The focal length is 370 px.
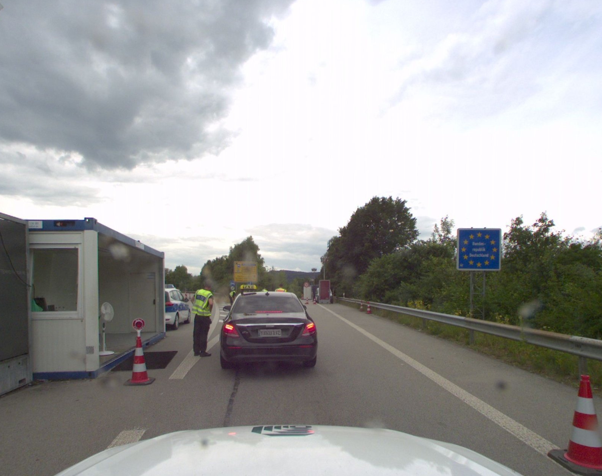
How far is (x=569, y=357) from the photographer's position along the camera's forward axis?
669 cm

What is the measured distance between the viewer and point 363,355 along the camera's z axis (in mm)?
8195

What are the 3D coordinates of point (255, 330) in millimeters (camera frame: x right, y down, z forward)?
(-774, 1558, 6076)

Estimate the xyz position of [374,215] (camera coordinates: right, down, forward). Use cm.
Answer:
(840, -241, 4364)

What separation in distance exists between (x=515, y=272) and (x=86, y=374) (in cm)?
1406

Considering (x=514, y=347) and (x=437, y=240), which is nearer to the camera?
(x=514, y=347)

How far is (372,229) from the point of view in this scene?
44.5m

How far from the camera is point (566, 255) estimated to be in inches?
499

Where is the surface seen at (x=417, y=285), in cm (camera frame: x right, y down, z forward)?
(687, 287, 2212)

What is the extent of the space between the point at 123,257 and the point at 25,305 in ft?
20.9

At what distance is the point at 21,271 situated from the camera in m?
5.68

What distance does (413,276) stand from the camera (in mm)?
24019

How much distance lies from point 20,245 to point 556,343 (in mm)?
9408

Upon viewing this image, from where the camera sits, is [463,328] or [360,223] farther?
[360,223]

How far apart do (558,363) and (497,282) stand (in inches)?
387

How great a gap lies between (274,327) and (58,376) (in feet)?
12.7

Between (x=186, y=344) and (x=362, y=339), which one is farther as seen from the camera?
(x=362, y=339)

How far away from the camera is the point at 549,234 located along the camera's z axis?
15656 millimetres

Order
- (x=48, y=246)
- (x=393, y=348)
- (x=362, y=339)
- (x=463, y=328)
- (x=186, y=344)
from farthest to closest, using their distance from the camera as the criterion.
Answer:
1. (x=463, y=328)
2. (x=362, y=339)
3. (x=186, y=344)
4. (x=393, y=348)
5. (x=48, y=246)

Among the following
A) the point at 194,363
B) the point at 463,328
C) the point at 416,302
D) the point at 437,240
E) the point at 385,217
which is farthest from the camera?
the point at 385,217

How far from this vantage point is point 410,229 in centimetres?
4279

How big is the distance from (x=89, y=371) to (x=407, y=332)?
391 inches

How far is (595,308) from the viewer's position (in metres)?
8.34
